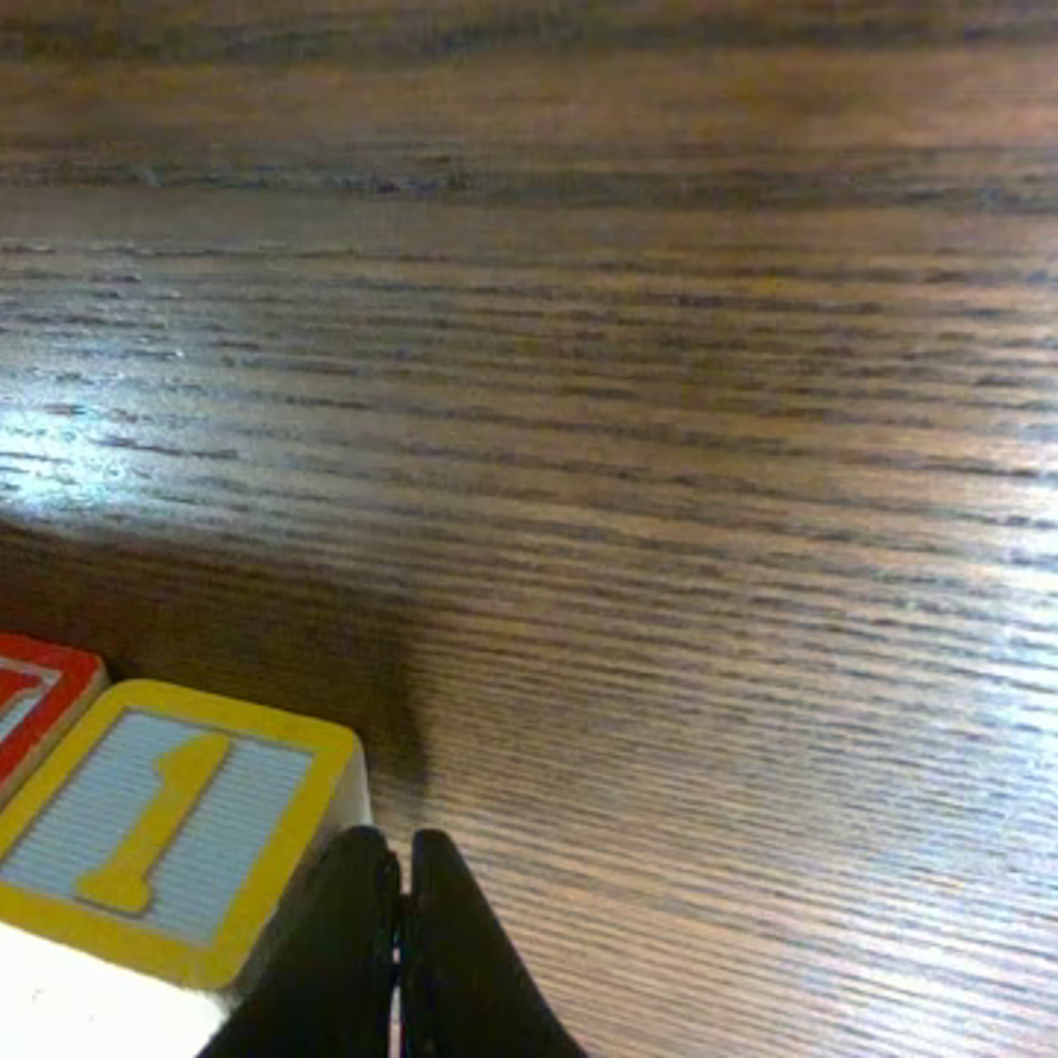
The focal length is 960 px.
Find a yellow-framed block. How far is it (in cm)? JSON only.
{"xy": [69, 921], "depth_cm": 8.1}
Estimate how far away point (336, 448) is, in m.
0.080
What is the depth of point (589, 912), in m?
0.100
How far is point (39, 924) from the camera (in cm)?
8.1
